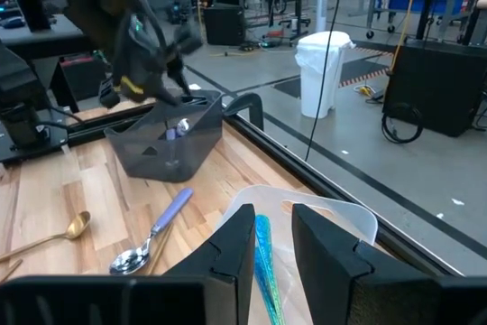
> How far past the fingertips, in the pointing direction, is the pale handle at (8, 255)? No need to be exact.
approximately 20 centimeters
> Find the left/right offset of the pale handle at (8, 255) relative to the tips of the gripper. No need to be exact.
left: 31 centimeters
